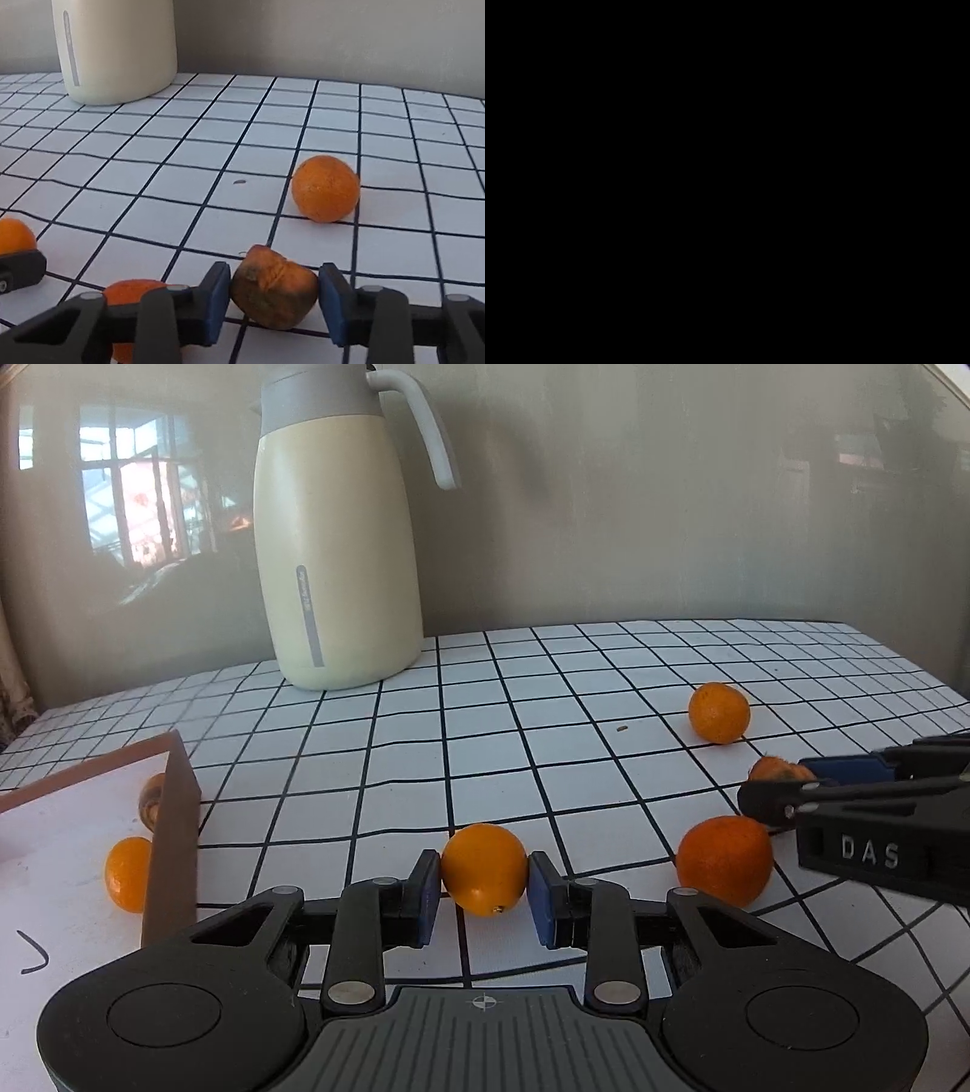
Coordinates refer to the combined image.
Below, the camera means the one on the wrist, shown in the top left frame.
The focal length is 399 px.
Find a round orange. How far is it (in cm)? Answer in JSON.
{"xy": [326, 188], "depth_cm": 22.0}
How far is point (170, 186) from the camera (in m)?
0.269
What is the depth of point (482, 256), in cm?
20.7
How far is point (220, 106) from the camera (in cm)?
37.7
